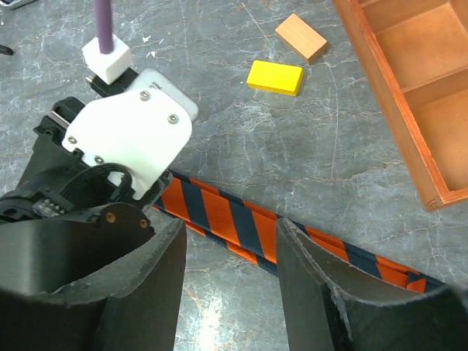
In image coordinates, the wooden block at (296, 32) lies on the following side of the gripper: right.
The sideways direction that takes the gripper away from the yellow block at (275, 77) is left.
